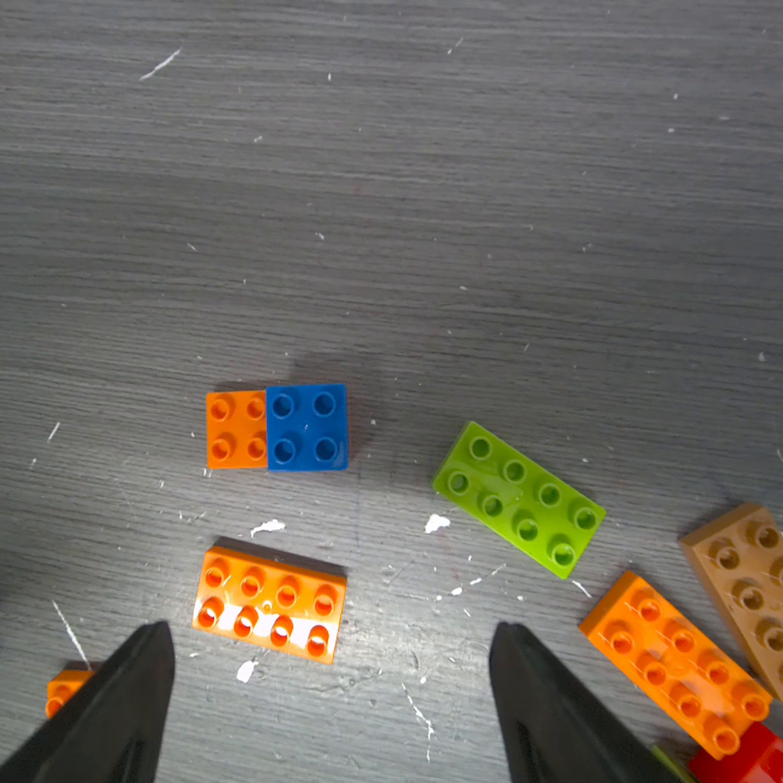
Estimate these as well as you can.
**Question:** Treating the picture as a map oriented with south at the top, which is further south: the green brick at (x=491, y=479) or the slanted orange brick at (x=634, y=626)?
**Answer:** the green brick

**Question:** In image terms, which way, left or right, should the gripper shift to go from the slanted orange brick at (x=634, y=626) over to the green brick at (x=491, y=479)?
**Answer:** left

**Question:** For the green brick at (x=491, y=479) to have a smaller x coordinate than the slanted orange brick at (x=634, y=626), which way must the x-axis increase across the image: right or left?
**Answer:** right

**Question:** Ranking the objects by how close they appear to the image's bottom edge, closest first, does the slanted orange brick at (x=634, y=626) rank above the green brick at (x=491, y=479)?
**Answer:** yes

